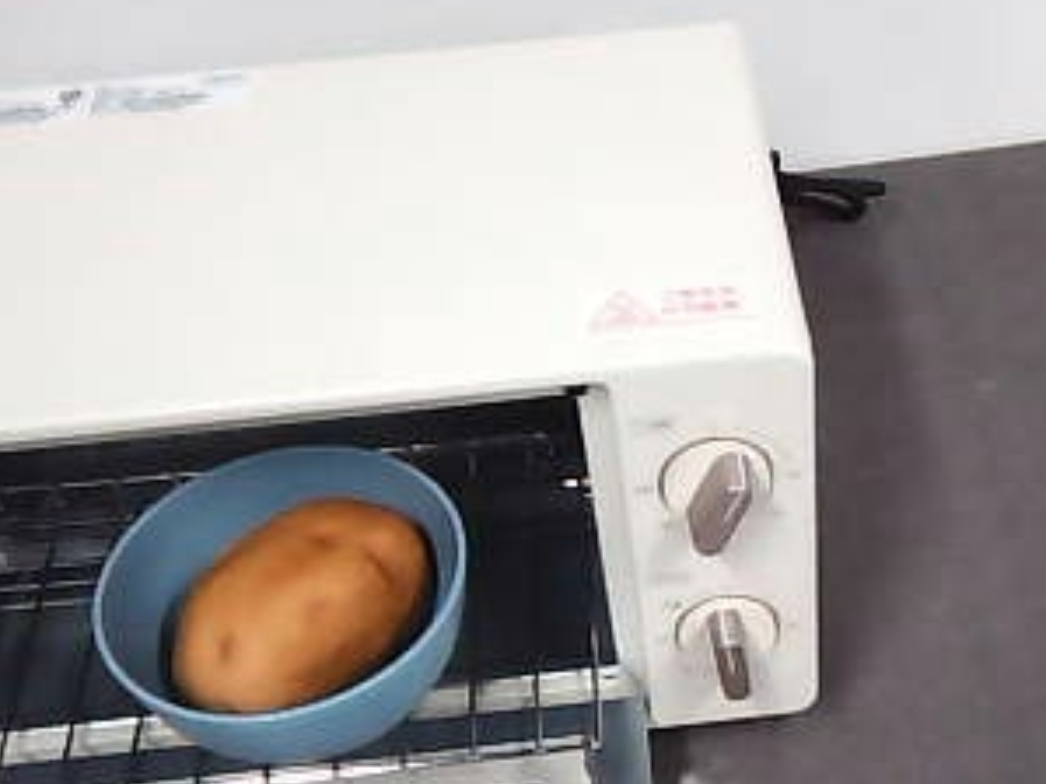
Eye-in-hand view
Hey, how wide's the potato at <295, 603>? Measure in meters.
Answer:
0.059
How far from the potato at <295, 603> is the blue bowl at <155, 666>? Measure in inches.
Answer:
2.3
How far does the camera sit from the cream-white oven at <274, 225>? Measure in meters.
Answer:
0.531
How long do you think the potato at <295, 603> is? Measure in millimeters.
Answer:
91
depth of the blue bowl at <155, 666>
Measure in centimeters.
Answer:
51.6
